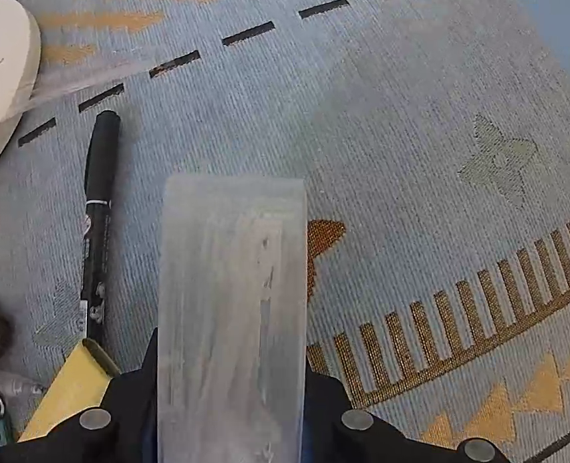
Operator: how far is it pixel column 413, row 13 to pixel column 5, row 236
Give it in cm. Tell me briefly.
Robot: Close to 22.6 cm.
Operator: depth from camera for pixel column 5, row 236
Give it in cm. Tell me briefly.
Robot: 16.5 cm, roughly.
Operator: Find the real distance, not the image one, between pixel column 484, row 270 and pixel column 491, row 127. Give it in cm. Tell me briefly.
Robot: Around 6.2 cm, point to point.
